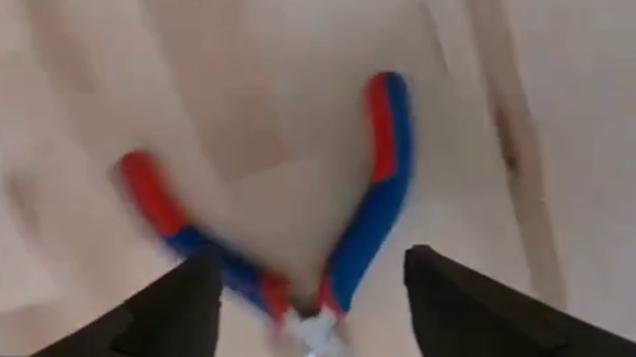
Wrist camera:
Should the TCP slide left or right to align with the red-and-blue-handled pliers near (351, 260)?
Right
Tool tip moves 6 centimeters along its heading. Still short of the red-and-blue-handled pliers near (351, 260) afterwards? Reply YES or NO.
NO
